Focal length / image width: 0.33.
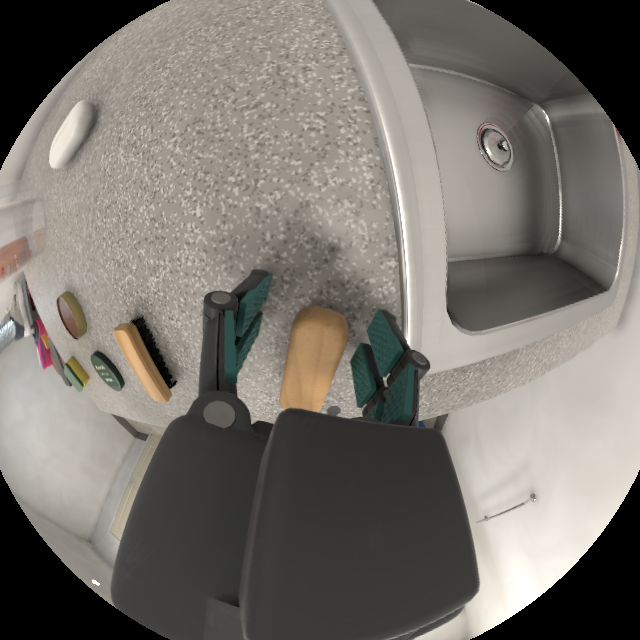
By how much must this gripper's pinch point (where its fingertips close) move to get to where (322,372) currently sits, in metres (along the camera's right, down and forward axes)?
(0.005, 0.028, 0.006)

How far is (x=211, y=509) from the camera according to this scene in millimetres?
24

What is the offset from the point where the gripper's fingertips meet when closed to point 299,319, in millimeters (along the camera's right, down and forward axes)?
(-8, -8, -11)

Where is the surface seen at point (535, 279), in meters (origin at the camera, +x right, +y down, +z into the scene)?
(0.328, -0.062, 0.200)

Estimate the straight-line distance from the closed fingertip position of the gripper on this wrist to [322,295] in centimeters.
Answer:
3.0

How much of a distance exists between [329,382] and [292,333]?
4.7cm

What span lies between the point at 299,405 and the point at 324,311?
0.082 m

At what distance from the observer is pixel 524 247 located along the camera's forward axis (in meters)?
0.260

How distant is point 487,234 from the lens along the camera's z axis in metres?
0.262

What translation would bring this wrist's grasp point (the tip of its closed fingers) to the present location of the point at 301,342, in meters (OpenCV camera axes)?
(-0.008, 0.006, -0.006)

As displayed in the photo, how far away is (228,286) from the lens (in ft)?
0.486

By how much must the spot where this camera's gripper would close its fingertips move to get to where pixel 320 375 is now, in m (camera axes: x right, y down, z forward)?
(0.004, 0.030, 0.007)

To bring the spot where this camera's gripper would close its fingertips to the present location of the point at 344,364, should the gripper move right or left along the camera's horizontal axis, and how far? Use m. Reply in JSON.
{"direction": "right", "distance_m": 0.025}

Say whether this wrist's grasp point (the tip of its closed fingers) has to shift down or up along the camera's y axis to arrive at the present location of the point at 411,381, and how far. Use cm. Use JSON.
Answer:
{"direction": "down", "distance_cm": 1.8}

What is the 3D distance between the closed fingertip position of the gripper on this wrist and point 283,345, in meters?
0.048

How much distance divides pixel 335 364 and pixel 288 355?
0.103 feet

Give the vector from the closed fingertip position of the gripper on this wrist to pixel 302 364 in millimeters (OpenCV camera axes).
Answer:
(-8, 21, 3)

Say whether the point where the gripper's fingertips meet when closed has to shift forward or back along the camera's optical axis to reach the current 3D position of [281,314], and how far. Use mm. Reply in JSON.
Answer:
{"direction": "forward", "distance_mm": 23}

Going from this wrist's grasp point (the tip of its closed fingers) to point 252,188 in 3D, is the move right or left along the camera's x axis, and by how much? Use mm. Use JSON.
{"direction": "left", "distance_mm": 39}

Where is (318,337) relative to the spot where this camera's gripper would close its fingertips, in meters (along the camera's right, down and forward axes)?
(0.003, 0.002, -0.009)
